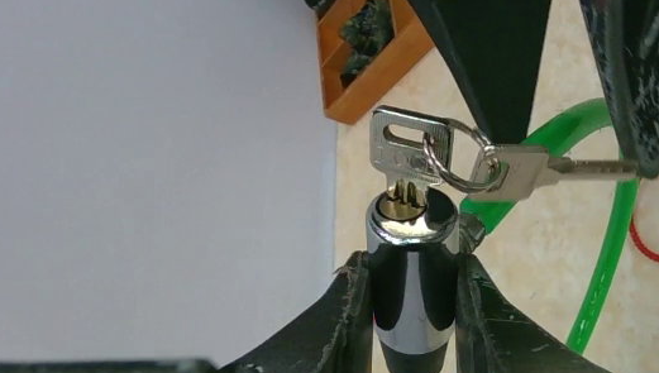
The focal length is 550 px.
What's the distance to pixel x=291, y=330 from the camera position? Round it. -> It's roughly 9 centimeters from the lens.
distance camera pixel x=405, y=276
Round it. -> It's 12 centimeters away.
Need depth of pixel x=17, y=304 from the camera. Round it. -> Estimated at 61 centimeters.
